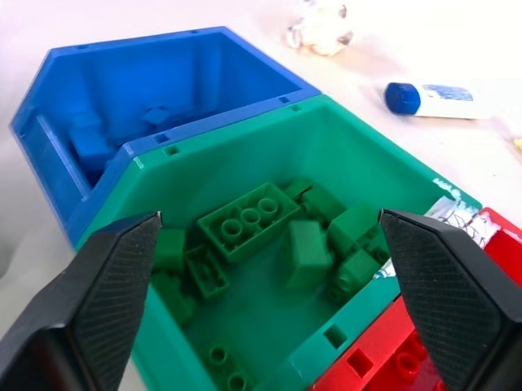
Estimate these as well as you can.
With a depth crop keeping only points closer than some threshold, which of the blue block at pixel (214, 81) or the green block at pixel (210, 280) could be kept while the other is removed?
The green block

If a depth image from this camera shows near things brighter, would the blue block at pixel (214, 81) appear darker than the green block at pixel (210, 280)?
Yes

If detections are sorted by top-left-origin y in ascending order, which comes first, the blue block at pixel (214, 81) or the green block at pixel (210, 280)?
The blue block

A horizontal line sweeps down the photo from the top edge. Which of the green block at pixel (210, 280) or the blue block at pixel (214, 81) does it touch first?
The blue block

